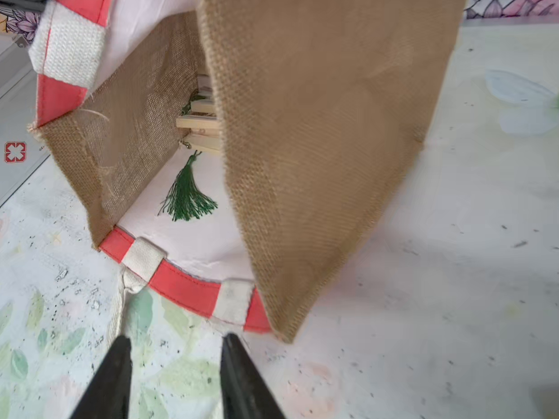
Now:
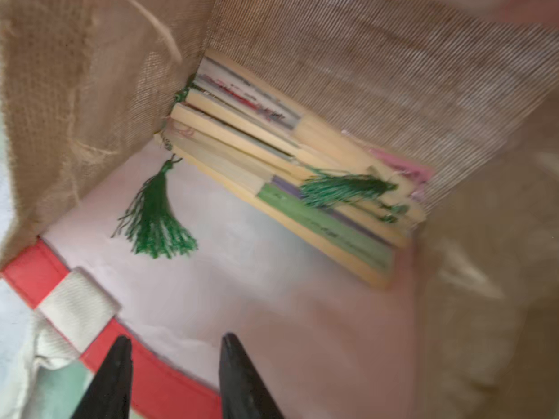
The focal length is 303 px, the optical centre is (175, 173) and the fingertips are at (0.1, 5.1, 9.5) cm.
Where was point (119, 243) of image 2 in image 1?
[163, 217]
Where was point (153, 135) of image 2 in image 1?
[178, 142]
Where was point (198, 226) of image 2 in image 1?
[215, 192]
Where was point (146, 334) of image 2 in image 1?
[184, 266]
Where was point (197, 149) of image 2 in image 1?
[210, 141]
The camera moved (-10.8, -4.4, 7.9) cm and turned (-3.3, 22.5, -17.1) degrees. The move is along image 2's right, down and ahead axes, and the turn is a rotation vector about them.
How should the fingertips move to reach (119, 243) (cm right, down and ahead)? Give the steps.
Match in image 1: (163, 217)
Lens distortion: small
Without the rotation = (163, 217) rotated by (3.3, -22.5, 17.1) degrees = (26, 178)
Parallax in x = 26 - 119 = -93 px
Pixels from centre = 26 - 175 = -149 px
Depth = (focal length × move right - pixels from centre × move ahead) / parallax = (303 × (-10.8) - (-149) × 7.9) / (-93) = (-3272.4 - (-1177.1)) / (-93) = -2095.3 / (-93) = 22.5 cm
Right of the camera ≈ -4.2 cm
Down from the camera ≈ 4.9 cm
From the fingertips = (right, down, depth) - fingertips = (-4.2, 4.9, 22.5) - (0.1, 5.1, 9.5) = (-4.3, -0.2, 13.0) cm
Between the fingers? no
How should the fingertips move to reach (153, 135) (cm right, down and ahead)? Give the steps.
Match in image 1: (178, 142)
Lens distortion: small
Without the rotation = (178, 142) rotated by (3.3, -22.5, 17.1) degrees = (67, 105)
Parallax in x = 67 - 153 = -86 px
Pixels from centre = 67 - 175 = -108 px
Depth = (focal length × move right - pixels from centre × move ahead) / parallax = (303 × (-10.8) - (-108) × 7.9) / (-86) = (-3272.4 - (-853.2)) / (-86) = -2419.2 / (-86) = 28.1 cm
Right of the camera ≈ -2.0 cm
Down from the camera ≈ -3.3 cm
From the fingertips = (right, down, depth) - fingertips = (-2.0, -3.3, 28.1) - (0.1, 5.1, 9.5) = (-2.1, -8.4, 18.6) cm
Between the fingers? no
